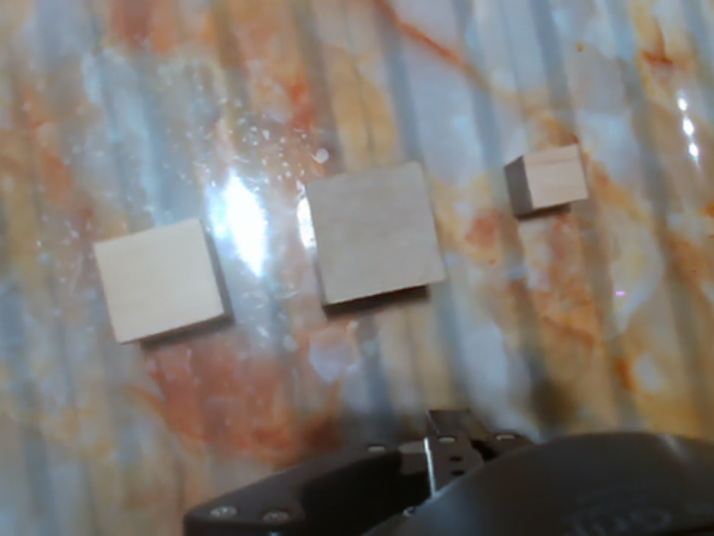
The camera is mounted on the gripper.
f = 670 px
Q1. Before I do anything, I need to know how wide the small block located at (156, 268) is.
Options: 0.073 m | 0.108 m | 0.034 m | 0.050 m
A1. 0.050 m

Q2. Guess how far the small block located at (156, 268) is from the lens.
Options: 0.519 m | 0.189 m | 0.313 m | 0.114 m
A2. 0.313 m

